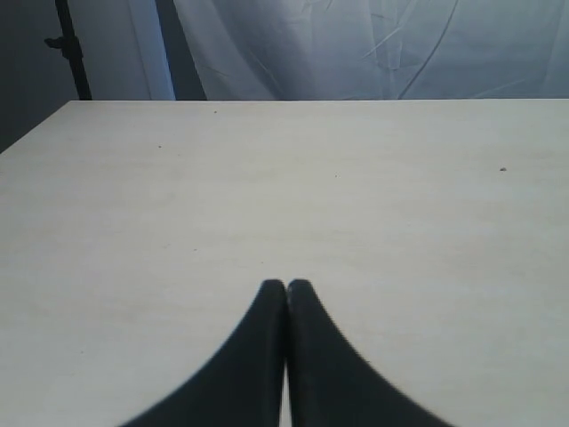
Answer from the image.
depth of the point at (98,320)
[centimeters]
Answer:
31.4 cm from the camera.
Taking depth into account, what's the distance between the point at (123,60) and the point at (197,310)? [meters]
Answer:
About 0.653 m, straight-line.
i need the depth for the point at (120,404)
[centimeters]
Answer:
26.1 cm, roughly.
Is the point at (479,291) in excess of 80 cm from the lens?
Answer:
No
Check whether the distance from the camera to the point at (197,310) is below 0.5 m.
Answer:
Yes
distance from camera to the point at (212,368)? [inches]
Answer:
Somewhere near 2.9 in.
